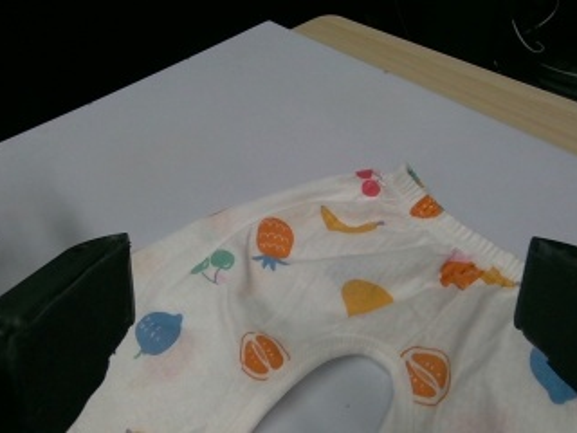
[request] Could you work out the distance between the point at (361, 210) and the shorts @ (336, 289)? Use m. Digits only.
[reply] 0.065
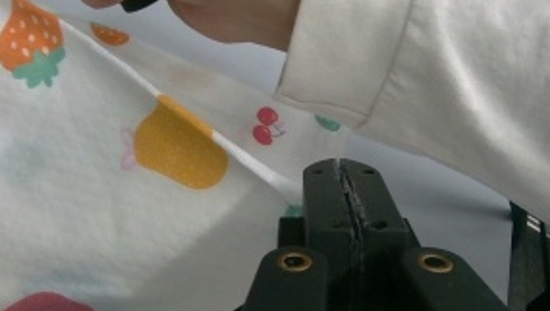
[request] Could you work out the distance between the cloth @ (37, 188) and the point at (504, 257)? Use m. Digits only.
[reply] 0.281
